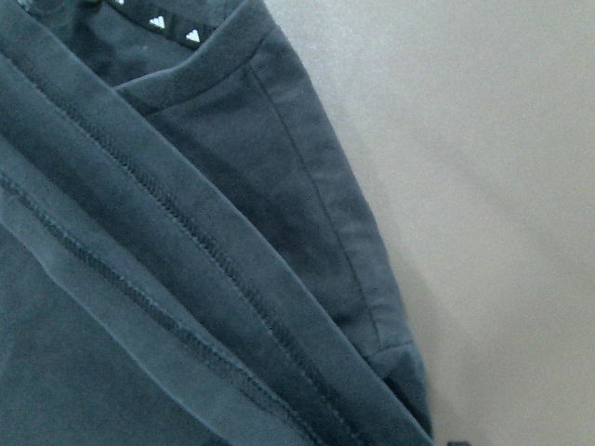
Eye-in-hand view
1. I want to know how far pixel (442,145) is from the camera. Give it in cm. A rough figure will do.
Roughly 16 cm.
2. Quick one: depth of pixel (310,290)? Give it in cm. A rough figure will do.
Roughly 16 cm.
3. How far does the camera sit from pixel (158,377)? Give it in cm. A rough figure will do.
Roughly 16 cm.
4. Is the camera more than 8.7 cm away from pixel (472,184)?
Yes.
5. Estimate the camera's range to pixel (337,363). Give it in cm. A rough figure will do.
Roughly 15 cm.
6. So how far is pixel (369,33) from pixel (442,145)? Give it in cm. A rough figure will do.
Roughly 5 cm.
